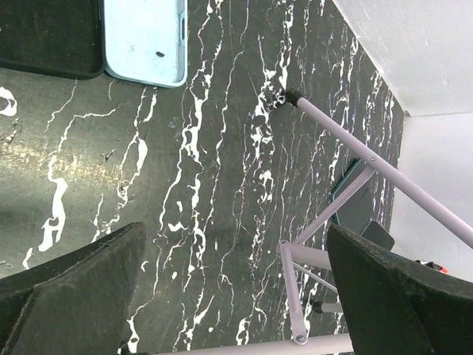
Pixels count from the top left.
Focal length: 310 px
For alignment with the phone case at (145, 31), is a left correction of the hand required? -> Yes.
Estimate how far from the lens the phone case at (145, 31) is. No need to be exact. -> Approximately 0.26 m.
